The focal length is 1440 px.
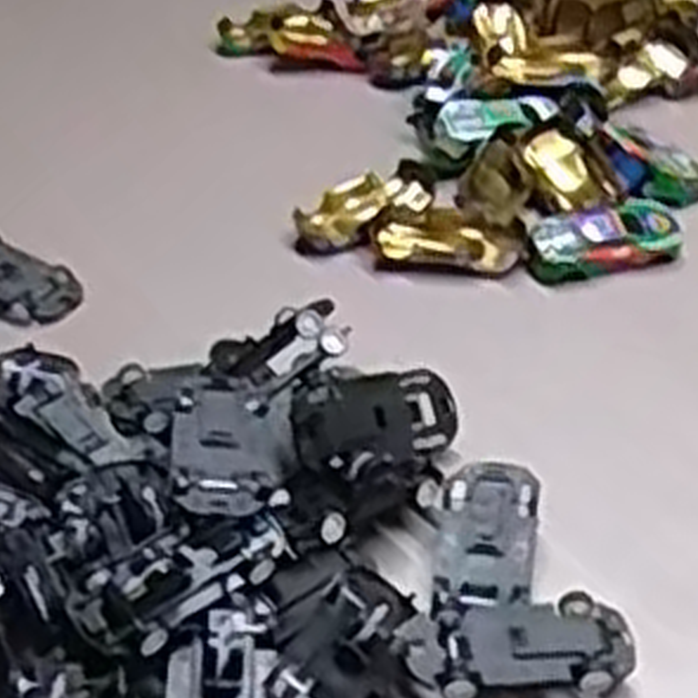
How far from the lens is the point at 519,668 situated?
0.408m

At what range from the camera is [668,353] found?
547 mm

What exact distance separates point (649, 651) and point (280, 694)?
0.367 ft

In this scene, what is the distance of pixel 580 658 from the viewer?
1.342ft

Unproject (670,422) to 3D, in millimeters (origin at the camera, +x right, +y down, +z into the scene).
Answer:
(116, 26, 519)

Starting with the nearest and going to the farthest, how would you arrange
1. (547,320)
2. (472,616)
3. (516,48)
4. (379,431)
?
1. (472,616)
2. (379,431)
3. (547,320)
4. (516,48)

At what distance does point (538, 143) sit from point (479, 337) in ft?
0.409

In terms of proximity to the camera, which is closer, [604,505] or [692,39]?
[604,505]

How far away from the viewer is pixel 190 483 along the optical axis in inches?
17.28

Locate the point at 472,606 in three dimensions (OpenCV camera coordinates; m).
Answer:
(0.037, 0.078, 0.435)

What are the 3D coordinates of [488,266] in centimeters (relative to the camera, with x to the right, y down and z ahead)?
(5.7, -3.4, 59.0)

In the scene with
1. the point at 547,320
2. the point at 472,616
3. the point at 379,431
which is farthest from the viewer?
the point at 547,320

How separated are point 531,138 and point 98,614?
0.327m

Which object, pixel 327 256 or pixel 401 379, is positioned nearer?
pixel 401 379

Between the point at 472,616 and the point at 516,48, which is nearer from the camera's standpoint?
the point at 472,616

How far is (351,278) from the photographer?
1.987ft

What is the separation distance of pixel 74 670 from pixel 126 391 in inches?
5.40

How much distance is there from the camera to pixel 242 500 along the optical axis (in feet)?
1.432

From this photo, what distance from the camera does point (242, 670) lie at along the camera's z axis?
407 millimetres

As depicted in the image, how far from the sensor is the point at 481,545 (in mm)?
451

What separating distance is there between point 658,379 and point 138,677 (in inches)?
8.95

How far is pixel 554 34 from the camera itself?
716 millimetres

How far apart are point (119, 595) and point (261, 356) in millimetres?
119
